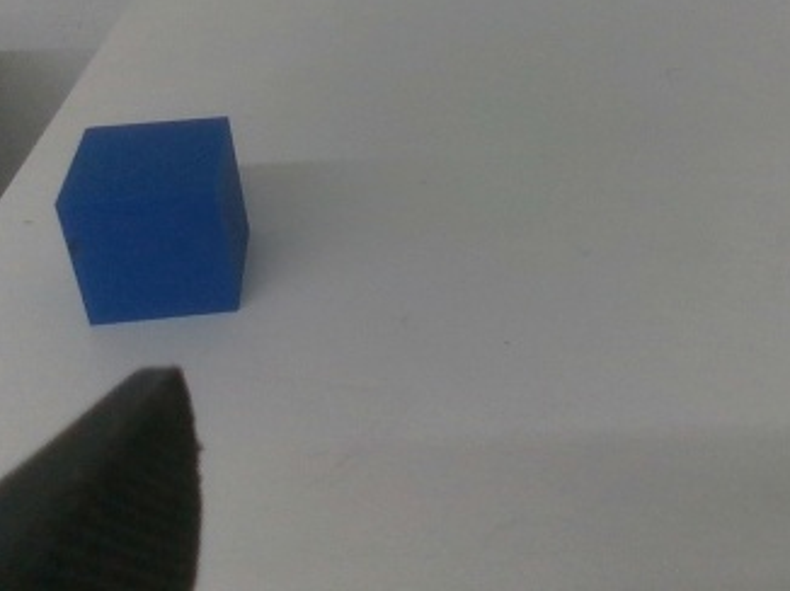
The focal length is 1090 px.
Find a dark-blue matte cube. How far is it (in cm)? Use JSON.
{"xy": [153, 211], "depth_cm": 36.3}
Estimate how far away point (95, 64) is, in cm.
56.9
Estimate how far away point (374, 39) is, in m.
0.58
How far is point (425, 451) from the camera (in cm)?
32.7
